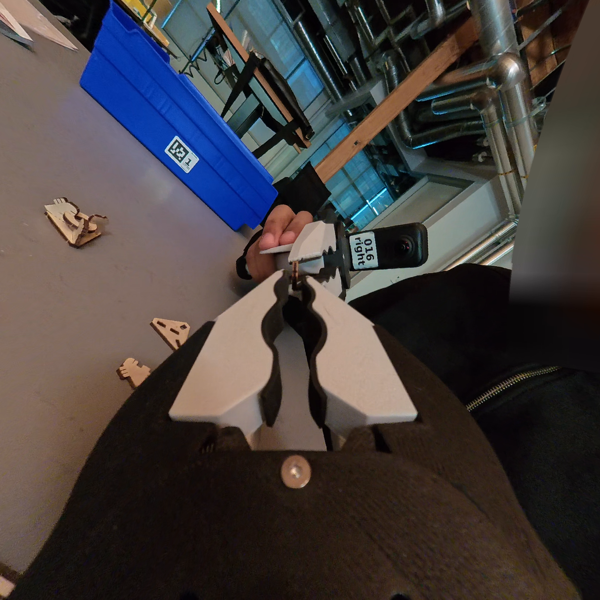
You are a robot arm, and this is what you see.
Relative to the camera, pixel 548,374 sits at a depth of 239 millimetres.
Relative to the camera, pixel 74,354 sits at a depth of 122 millimetres.
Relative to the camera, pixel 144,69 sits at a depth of 319 millimetres.
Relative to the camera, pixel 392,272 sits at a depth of 3085 millimetres.
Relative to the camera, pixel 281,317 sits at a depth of 106 millimetres.
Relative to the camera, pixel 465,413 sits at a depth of 65 millimetres.
